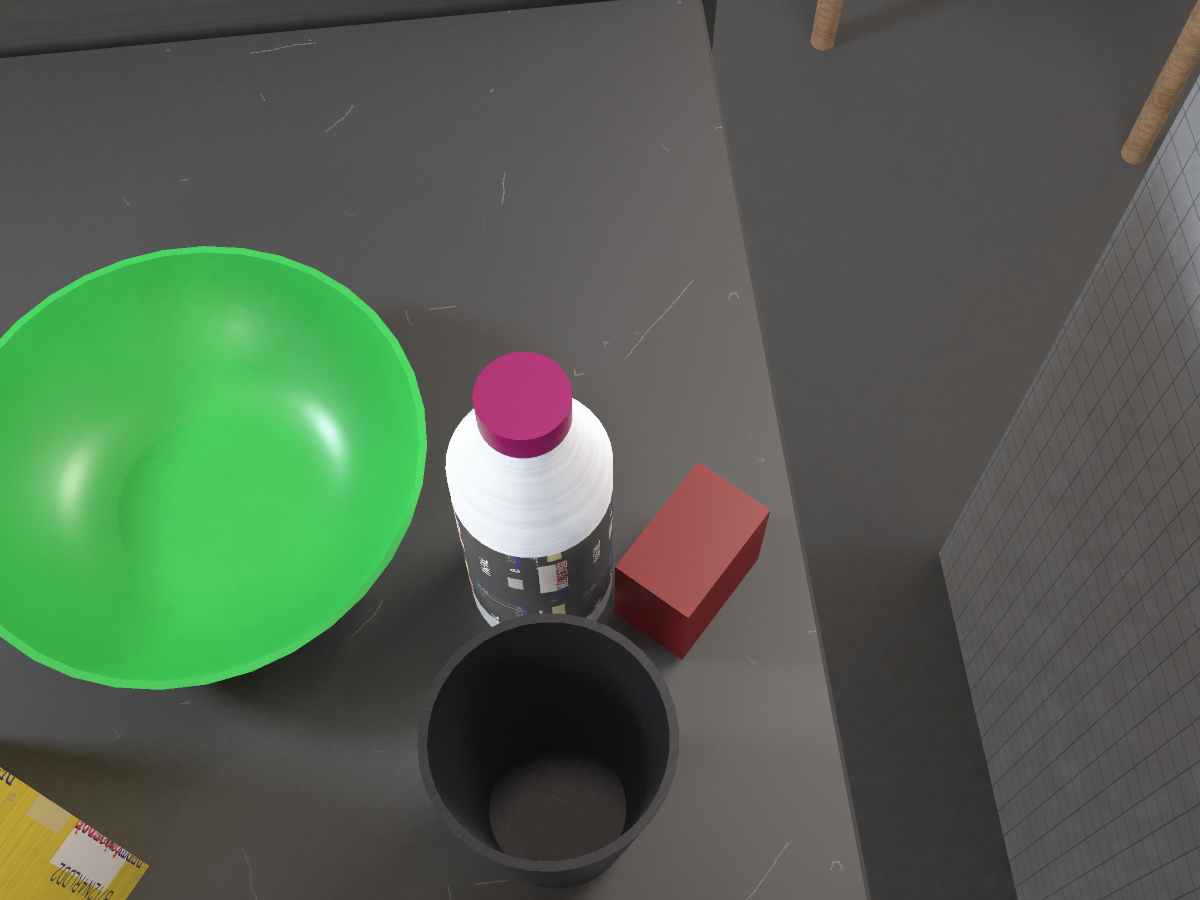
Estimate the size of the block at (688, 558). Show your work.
Actual size ≈ 6.8 cm
Opposite edges: (637, 628), (740, 490)
Apparent size = √((740 − 637)² + (628 − 490)²) = 172 px
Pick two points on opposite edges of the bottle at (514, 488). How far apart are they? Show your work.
Actual size ≈ 5.3 cm
Opposite edges: (450, 492), (612, 483)
Apparent size = √((612 − 450)² + (492 − 483)²) = 162 px
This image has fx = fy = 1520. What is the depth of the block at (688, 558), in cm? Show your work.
Distance = focal length × actual size / apparent size = 1520 × 6.8 / 172 = 60.1 cm
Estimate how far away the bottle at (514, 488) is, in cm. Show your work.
Distance = focal length × actual size / apparent size = 1520 × 5.3 / 162 = 49.7 cm
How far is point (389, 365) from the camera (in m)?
0.594
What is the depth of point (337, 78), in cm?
70.7
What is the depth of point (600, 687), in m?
0.517
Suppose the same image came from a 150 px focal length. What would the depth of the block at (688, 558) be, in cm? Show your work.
Distance = focal length × actual size / apparent size = 150 × 6.8 / 172 = 5.9 cm
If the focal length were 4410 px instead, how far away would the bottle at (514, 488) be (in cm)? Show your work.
Distance = focal length × actual size / apparent size = 4410 × 5.3 / 162 = 144.3 cm
